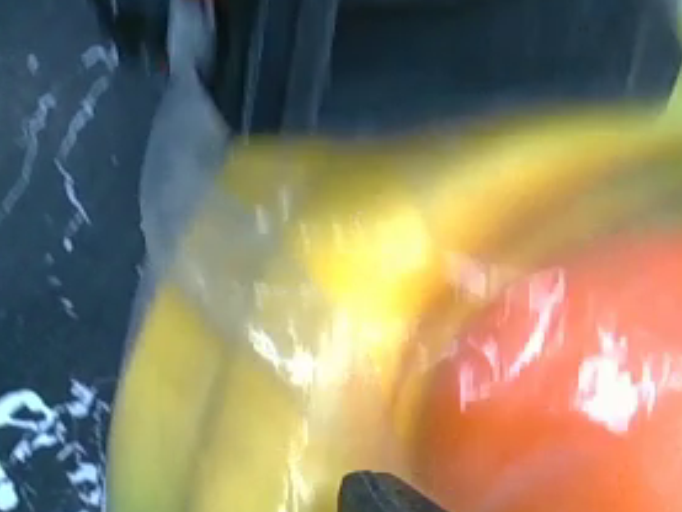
Depth to the spot at pixel <449, 205>, please. Answer in a sentence.
Answer: The spot at pixel <449, 205> is at a depth of 16.4 cm.
Find the depth of the bag at <382, 274>. Answer in a sentence.
Answer: From where the picture was taken, the bag at <382, 274> is about 15.8 cm away.
From the camera, how far is the orange at <665, 432>? Answer in a sentence.
Answer: The orange at <665, 432> has a depth from the camera of 16.7 cm.
How far is the bag at <382, 274> away from the orange at <665, 432>? Answer in a sentence.
Answer: The vector from the bag at <382, 274> to the orange at <665, 432> has a length of 5.4 cm.
From where the camera sits, does the spot at pixel <23, 198> lie nearer than the spot at pixel <584, 500>?
Answer: No.
Given 22 cm, is the spot at pixel <437, 146> nearer the camera than that?
Answer: Yes.
